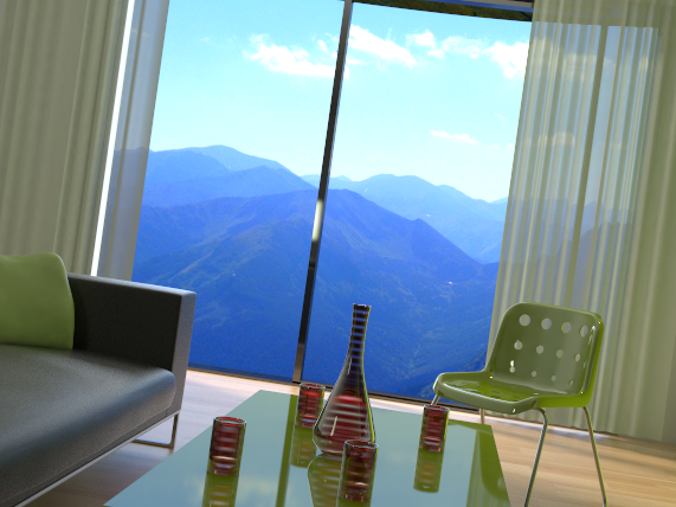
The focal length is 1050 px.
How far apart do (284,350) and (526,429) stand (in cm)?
683

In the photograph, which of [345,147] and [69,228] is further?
[345,147]

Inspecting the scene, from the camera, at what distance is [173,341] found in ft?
12.9

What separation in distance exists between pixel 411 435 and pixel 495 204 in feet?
30.3

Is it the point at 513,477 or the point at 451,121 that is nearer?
the point at 513,477

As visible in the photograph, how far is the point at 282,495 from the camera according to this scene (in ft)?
7.43

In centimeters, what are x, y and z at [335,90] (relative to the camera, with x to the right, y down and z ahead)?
(-1, -97, 624)

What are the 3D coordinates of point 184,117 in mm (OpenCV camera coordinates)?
(-1788, -1577, 12159)

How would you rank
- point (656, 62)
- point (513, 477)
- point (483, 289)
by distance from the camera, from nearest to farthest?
point (513, 477)
point (656, 62)
point (483, 289)

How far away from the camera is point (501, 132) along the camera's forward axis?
480 inches

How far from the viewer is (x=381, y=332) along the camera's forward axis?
12393mm

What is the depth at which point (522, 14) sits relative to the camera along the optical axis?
12167 millimetres

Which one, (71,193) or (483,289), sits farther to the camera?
(483,289)

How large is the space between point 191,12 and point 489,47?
3.50m

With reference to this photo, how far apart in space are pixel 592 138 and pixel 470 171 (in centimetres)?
635

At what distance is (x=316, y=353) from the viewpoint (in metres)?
12.4

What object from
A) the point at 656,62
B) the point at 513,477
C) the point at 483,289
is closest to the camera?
the point at 513,477

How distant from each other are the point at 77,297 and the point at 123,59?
2610mm

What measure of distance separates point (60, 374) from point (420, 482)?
1273mm

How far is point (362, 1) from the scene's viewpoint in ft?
40.6

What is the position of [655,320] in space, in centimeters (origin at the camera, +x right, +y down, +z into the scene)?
(177, 37, 588)

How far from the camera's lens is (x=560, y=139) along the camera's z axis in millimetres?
5942

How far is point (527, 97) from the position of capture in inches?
236
